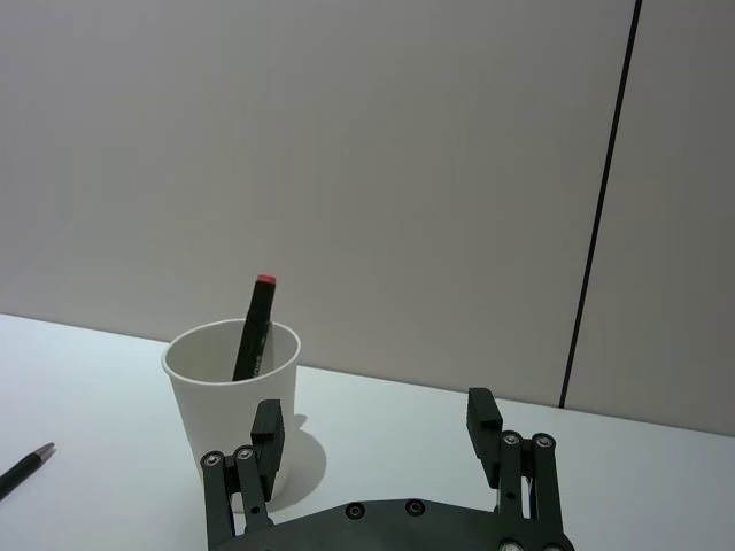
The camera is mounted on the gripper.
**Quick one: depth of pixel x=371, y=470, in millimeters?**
Approx. 355 mm

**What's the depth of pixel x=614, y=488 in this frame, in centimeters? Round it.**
Approx. 34 cm

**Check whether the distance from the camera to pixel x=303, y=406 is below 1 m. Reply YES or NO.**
YES

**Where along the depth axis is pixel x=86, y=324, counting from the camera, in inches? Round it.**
Approx. 22 in

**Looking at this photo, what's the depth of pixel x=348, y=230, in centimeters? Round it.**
Approx. 42 cm

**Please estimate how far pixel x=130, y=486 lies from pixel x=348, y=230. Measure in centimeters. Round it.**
Approx. 27 cm

